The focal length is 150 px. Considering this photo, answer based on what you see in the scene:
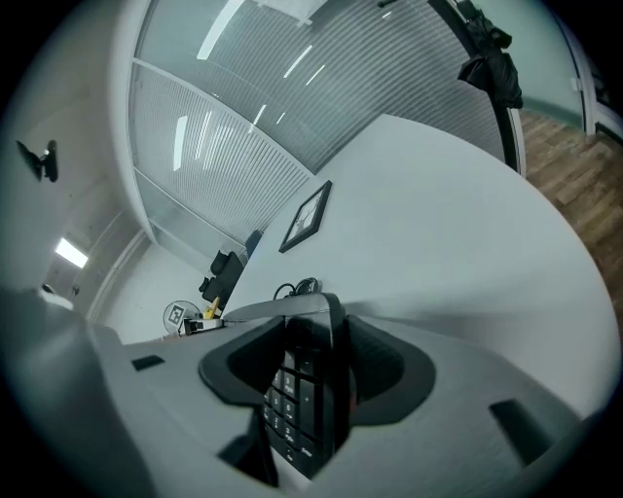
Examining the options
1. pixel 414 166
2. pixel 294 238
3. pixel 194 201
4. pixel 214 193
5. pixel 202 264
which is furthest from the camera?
pixel 202 264

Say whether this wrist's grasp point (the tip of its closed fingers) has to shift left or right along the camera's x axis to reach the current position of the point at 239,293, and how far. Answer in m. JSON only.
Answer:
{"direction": "left", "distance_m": 0.289}

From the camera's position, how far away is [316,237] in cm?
27.0

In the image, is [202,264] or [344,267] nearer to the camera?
[344,267]

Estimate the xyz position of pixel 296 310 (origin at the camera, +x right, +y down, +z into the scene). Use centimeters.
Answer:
(-1.1, 5.1, 10.5)

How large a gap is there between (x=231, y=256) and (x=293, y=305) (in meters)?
1.75

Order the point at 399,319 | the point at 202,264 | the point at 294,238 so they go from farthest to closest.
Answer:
the point at 202,264, the point at 294,238, the point at 399,319

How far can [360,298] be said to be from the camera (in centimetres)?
12.6

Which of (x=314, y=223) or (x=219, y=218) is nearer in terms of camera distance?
(x=314, y=223)

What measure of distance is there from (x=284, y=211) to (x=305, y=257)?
595 millimetres

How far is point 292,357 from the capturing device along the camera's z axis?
9.4 centimetres

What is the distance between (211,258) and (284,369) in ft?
7.94

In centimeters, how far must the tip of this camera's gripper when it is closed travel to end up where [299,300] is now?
1.0

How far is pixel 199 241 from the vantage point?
1.68 metres

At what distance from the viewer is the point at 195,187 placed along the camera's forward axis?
963 millimetres

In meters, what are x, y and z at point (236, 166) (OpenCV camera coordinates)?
(-0.469, -0.484, 0.788)

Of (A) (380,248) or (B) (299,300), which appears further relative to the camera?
(A) (380,248)

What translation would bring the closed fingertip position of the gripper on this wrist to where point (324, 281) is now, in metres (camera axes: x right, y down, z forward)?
(0.024, -0.006, 0.073)

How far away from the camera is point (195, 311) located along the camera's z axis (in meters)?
0.35

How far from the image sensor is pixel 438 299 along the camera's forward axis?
75 mm

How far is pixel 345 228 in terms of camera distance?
0.695ft

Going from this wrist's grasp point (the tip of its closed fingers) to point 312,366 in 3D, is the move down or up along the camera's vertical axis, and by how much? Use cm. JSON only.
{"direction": "down", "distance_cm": 3.1}

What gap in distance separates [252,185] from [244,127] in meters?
0.36

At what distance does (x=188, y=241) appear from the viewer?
1.79 meters

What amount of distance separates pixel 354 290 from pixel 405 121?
39.5 centimetres

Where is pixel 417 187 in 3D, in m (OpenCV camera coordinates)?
(0.118, -0.063, 0.135)

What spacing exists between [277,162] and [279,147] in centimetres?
10.2
